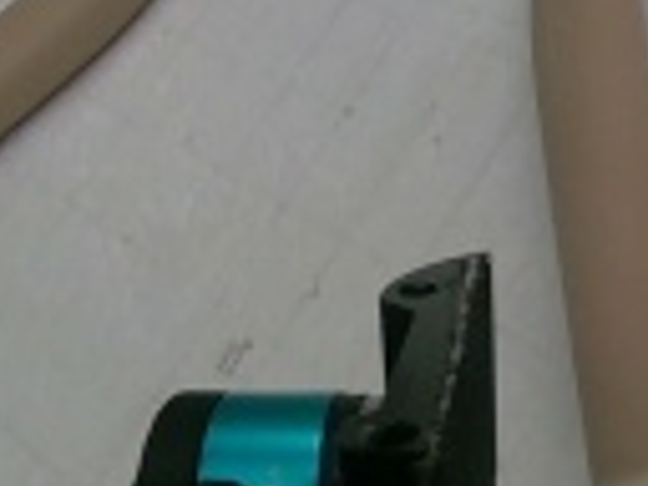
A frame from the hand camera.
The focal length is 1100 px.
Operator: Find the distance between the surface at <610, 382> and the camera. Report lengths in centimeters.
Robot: 16.4 cm
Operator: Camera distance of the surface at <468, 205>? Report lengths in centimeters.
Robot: 20.6 cm
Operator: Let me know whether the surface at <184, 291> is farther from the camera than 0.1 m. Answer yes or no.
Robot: yes
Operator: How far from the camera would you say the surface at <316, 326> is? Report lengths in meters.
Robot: 0.216 m
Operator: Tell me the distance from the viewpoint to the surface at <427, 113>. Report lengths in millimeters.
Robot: 221 mm
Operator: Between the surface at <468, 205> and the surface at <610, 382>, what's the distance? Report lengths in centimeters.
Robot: 5.3 cm
